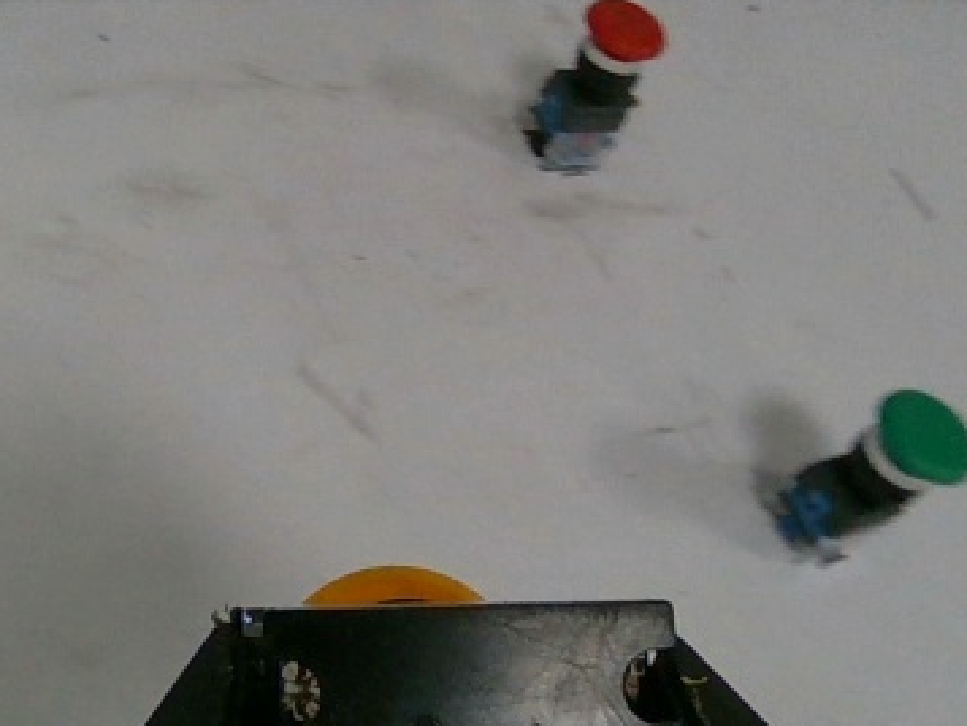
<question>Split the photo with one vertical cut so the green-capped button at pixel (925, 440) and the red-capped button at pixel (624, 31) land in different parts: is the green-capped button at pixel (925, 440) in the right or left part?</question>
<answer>right</answer>
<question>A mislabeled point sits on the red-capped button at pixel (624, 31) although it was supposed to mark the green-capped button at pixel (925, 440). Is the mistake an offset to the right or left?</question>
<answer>left</answer>
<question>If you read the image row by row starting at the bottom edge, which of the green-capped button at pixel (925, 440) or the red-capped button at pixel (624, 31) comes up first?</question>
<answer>the green-capped button</answer>
